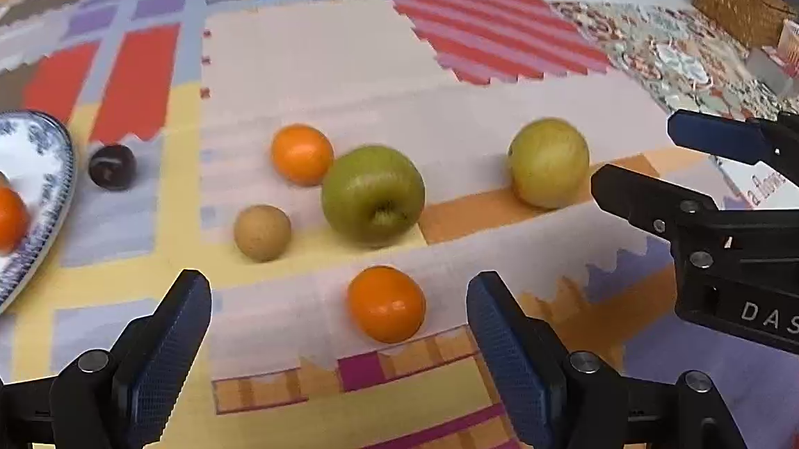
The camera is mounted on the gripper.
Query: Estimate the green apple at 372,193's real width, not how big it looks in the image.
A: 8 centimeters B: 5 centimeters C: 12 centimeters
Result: B
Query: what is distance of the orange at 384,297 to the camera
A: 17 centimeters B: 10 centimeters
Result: A
